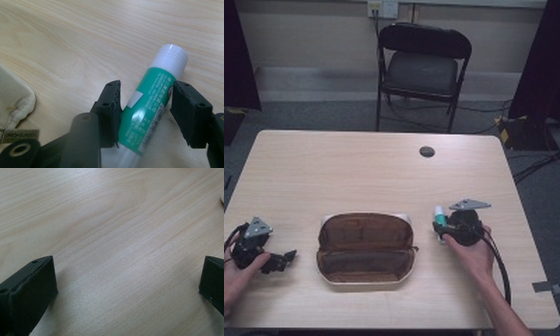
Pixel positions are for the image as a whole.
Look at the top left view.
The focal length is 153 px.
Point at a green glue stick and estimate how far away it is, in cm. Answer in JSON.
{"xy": [150, 105], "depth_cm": 8.4}
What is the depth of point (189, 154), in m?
0.106
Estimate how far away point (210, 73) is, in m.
0.135
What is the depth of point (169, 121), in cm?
11.7
